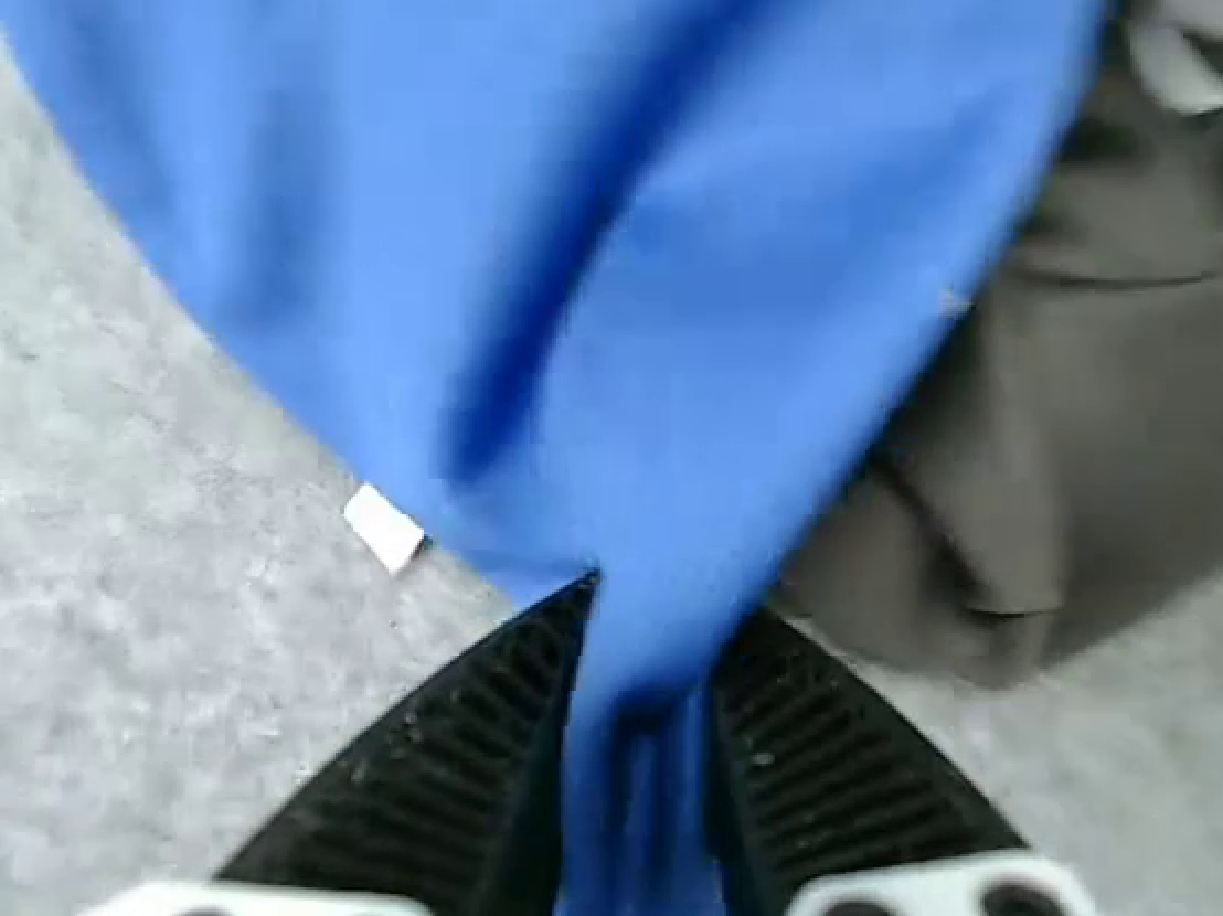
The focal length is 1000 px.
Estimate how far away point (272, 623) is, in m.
0.167
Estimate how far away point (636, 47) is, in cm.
12.6
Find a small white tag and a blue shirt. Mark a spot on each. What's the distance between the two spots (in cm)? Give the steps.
Small white tag: at (383, 526), depth ~ 16.3 cm
Blue shirt: at (597, 201), depth ~ 13.4 cm
Difference in the image plane ~ 5.9 cm
Depth difference = 16.3 - 13.4 = 2.9 cm
Distance = sqrt(difference in the image plane**2 + depth difference**2) = sqrt(5.9**2 + 2.9**2) = 6.6 cm
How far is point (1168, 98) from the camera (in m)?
0.136
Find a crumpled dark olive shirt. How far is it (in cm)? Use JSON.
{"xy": [1107, 420], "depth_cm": 14.3}
